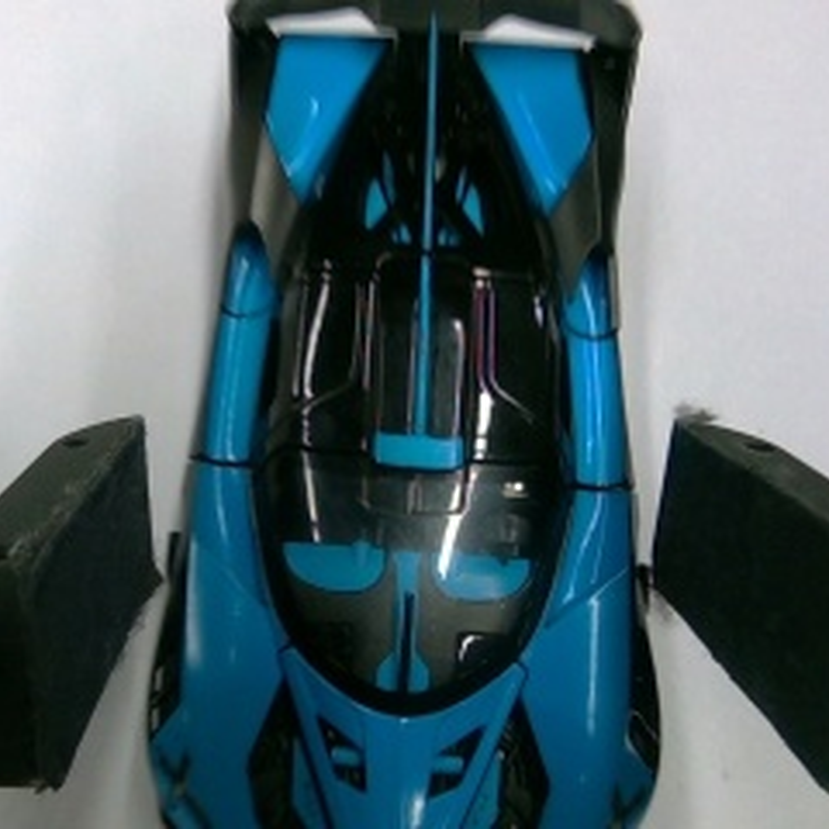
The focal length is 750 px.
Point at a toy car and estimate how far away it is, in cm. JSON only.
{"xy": [402, 682], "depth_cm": 9.9}
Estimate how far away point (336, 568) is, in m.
0.102
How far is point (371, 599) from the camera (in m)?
0.101
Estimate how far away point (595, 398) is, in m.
0.110
